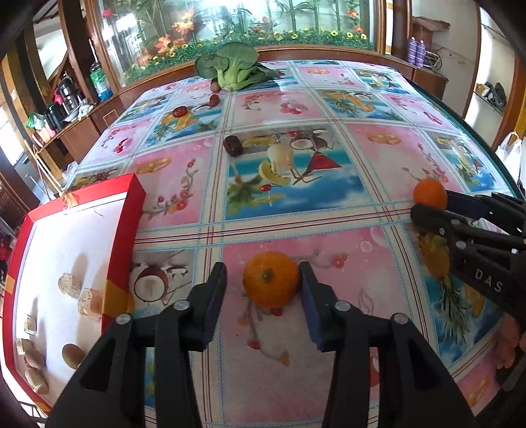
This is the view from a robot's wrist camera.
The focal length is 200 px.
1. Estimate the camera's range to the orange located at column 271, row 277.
101 mm
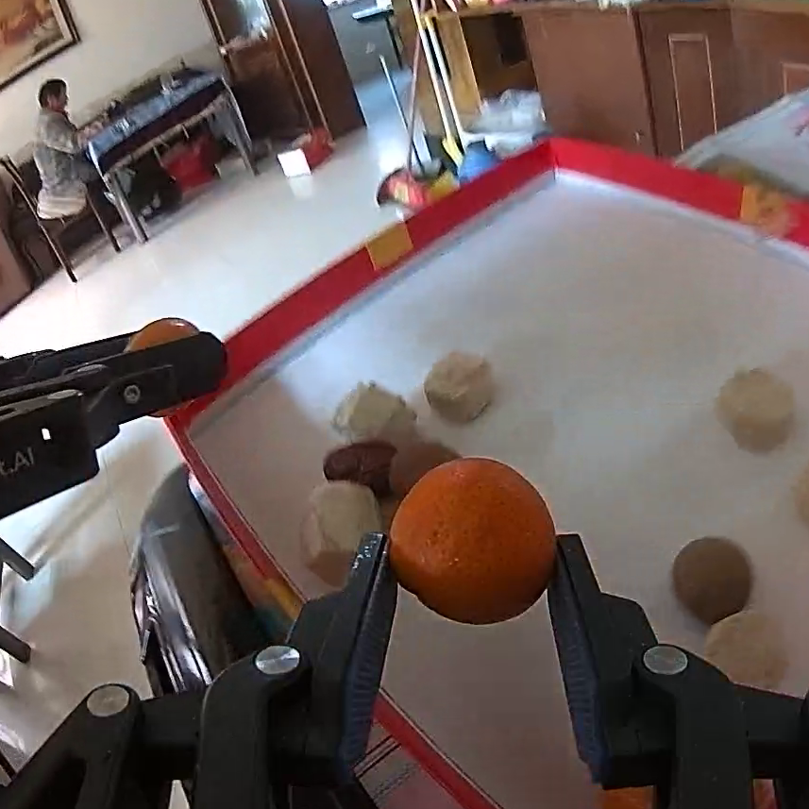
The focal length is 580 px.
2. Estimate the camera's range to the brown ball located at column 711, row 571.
134 mm
